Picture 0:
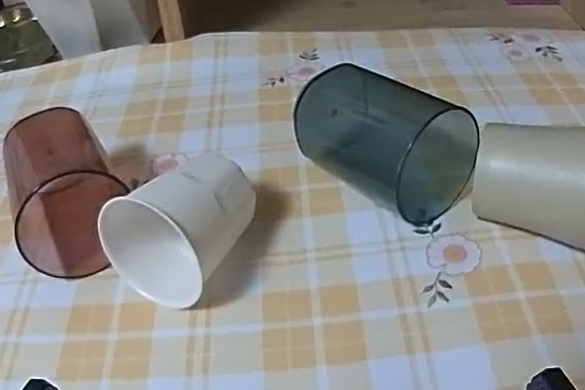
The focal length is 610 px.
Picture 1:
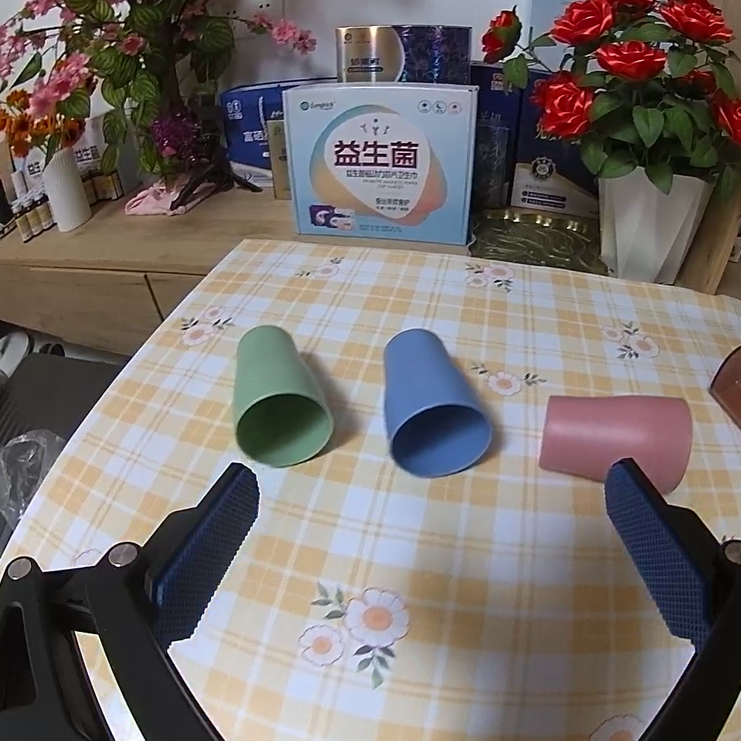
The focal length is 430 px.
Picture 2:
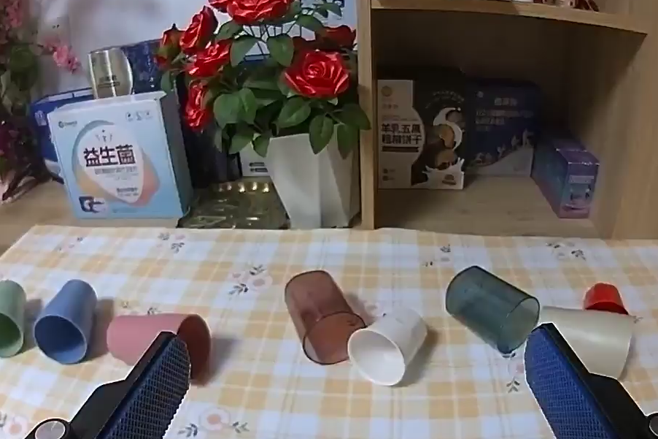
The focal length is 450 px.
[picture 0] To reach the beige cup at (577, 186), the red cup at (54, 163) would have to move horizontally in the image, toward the right.
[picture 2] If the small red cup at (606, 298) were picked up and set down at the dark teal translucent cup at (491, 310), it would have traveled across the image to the left.
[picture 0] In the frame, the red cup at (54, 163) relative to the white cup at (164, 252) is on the left.
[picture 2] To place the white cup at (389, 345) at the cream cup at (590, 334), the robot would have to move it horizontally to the right in the image.
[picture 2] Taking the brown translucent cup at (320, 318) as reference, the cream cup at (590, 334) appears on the right side in the photo.
